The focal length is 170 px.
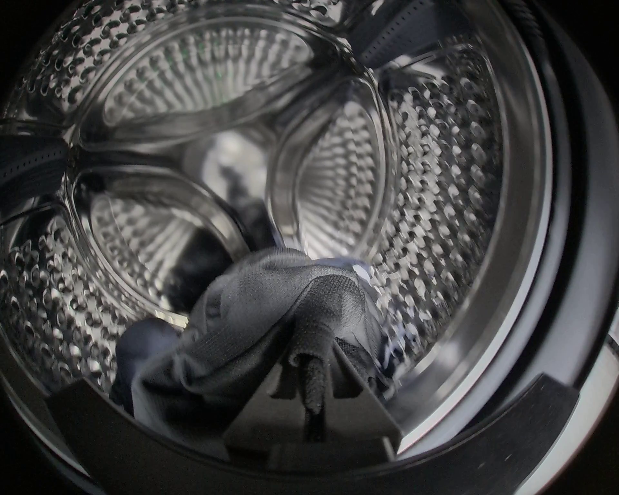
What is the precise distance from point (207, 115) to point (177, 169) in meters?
0.067

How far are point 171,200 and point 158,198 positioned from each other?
0.062ft

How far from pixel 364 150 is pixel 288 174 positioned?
0.152m

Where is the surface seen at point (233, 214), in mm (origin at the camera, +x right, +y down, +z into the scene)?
(-85, -37, 176)

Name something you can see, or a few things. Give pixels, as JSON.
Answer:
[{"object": "shiny dimpled steel drum", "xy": [336, 187]}, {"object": "crumpled grey cloth garment", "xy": [258, 303]}]

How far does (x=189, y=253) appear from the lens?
18.6 centimetres

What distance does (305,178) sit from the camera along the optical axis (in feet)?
0.656

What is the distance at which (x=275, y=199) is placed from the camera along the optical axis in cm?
18.8

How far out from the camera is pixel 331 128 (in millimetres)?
199

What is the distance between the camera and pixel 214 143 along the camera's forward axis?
14.5 cm

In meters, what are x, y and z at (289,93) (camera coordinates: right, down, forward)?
(-0.024, -0.184, 0.156)

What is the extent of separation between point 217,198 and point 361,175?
228 millimetres

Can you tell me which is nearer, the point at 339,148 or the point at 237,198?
the point at 237,198

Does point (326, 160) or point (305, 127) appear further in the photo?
point (326, 160)

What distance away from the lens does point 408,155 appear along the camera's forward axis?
0.704 feet

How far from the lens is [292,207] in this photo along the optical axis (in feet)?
0.664

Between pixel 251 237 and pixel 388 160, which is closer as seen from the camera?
pixel 251 237

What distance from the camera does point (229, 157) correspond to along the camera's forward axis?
156mm
